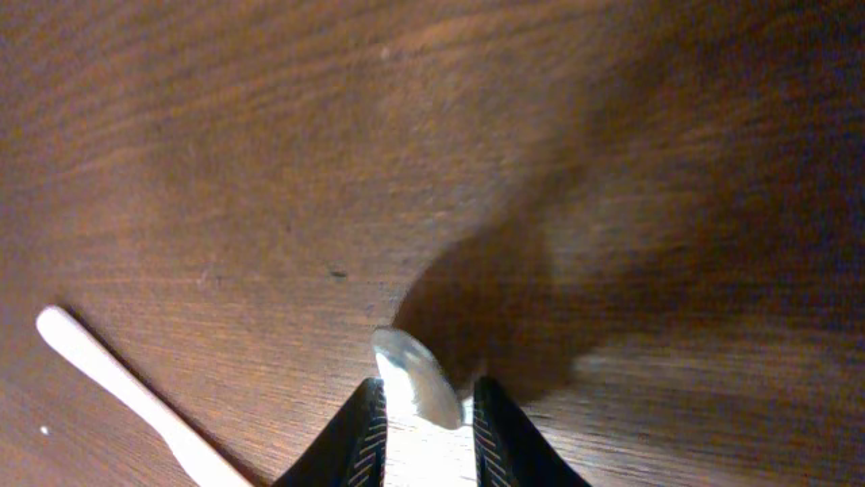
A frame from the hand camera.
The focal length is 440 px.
**In this photo, is the thin white stick seen at (115, 379) on the right or the left side of the gripper?**
Left

**Toward the thin white stick seen at (115, 379): does the shiny metal utensil seen at (412, 372) go closer to the camera or farther from the camera?**
Farther

**To get to the shiny metal utensil seen at (412, 372), must the thin white stick seen at (115, 379) move right or left in the picture?**
Right

